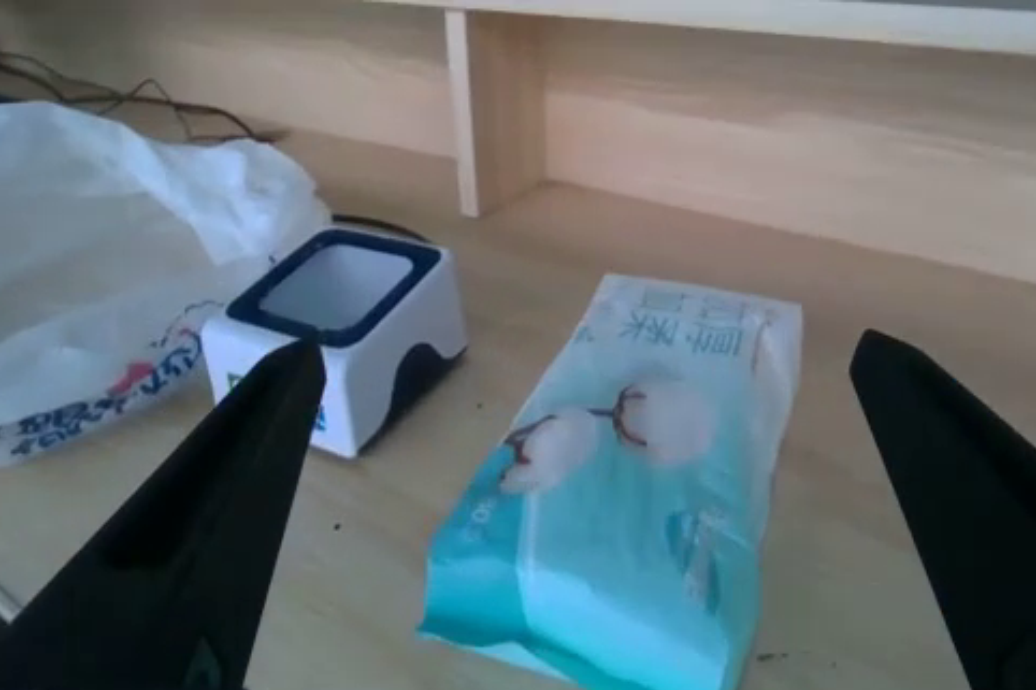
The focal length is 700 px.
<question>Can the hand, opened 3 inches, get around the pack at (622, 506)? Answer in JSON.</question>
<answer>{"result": false}</answer>
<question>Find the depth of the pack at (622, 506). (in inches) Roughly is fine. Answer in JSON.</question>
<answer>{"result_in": 10}</answer>
